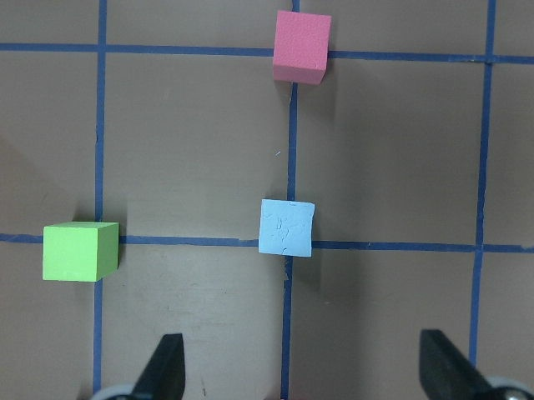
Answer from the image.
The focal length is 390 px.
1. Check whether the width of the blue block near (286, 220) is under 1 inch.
No.
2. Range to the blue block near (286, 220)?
The blue block near (286, 220) sits 16.8 inches from the camera.
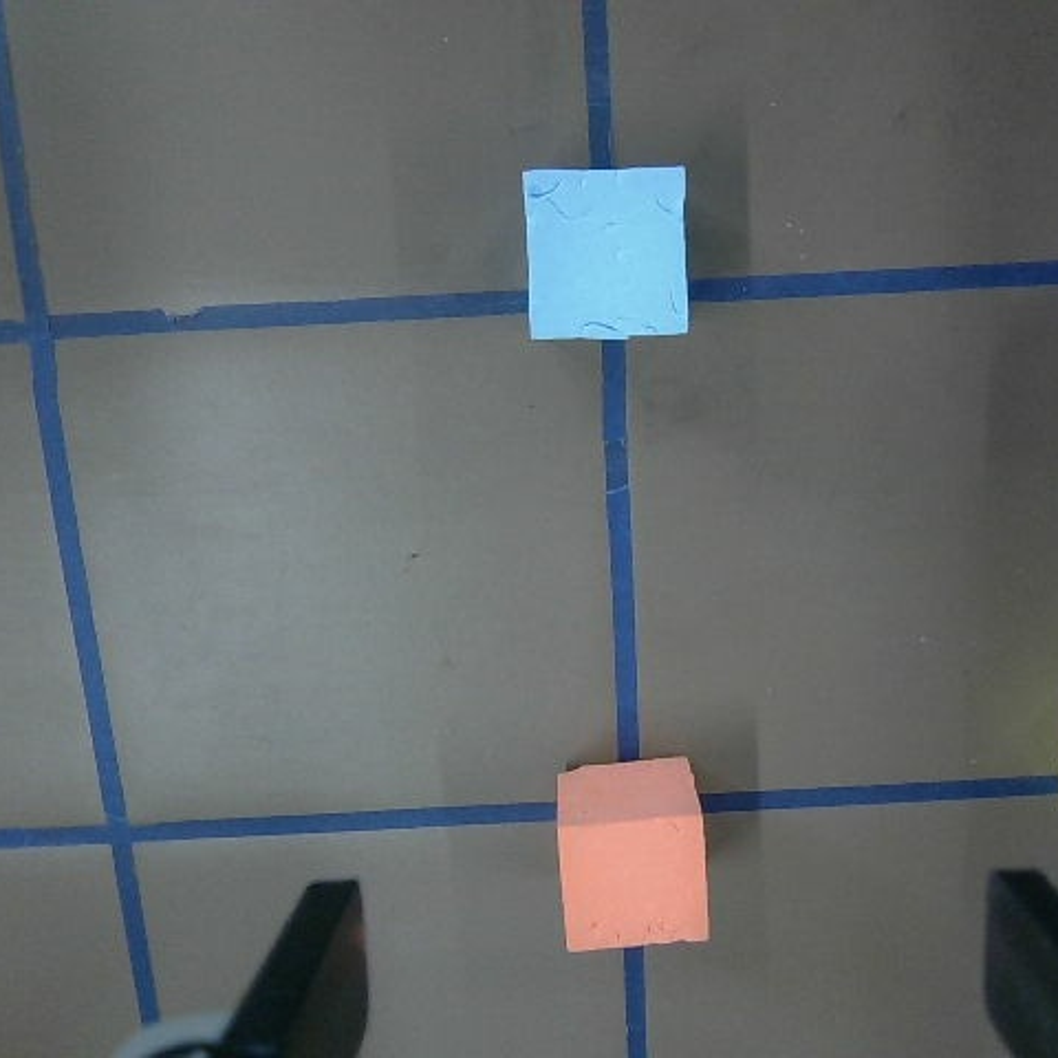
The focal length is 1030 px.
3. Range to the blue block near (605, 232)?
The blue block near (605, 232) sits 14.7 inches from the camera.
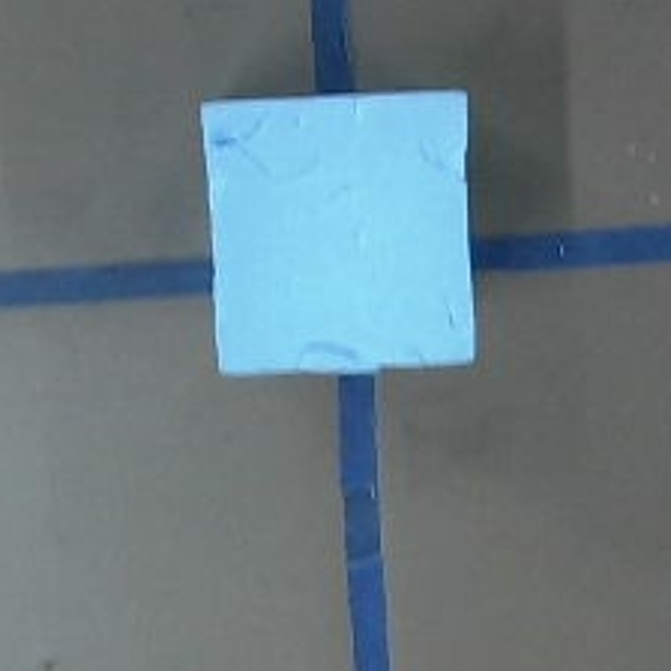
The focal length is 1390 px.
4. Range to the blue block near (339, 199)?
The blue block near (339, 199) sits 12.2 inches from the camera.
